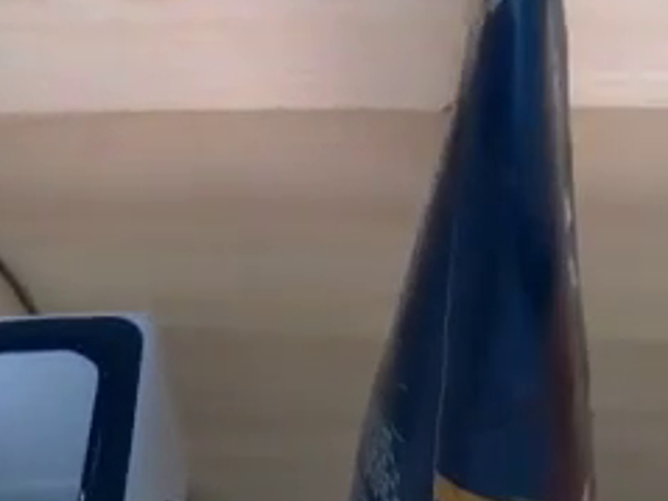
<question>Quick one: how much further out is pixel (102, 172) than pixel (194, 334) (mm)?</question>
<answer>122 mm.</answer>
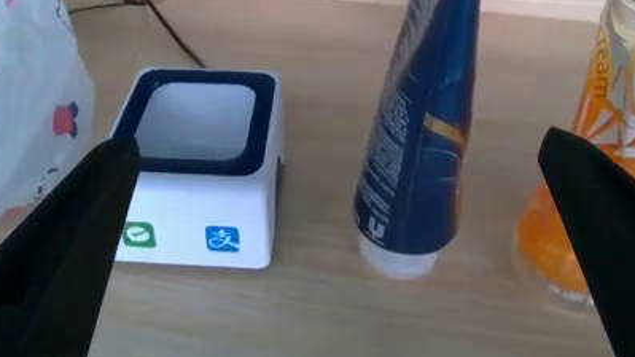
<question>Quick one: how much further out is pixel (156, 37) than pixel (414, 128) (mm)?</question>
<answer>304 mm.</answer>
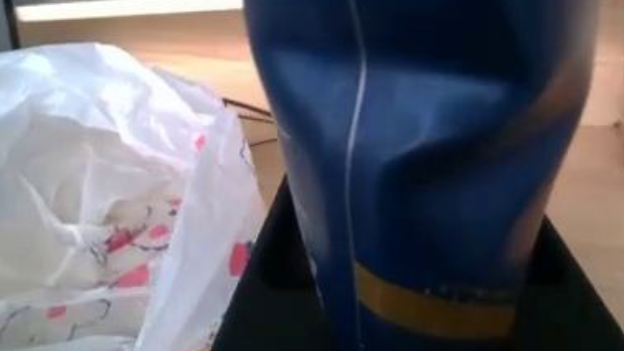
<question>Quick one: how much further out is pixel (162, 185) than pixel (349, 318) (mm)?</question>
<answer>412 mm.</answer>
